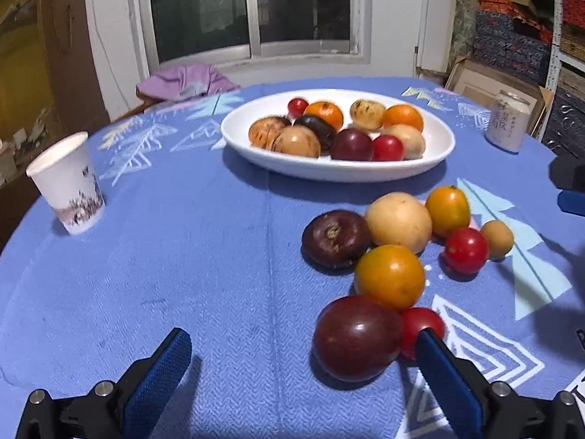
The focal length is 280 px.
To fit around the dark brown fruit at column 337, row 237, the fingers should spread 4.1cm.
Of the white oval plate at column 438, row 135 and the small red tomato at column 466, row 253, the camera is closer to the small red tomato.
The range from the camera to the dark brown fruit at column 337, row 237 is 16.2cm.
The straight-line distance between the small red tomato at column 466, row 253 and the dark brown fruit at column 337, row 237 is 8.2cm.
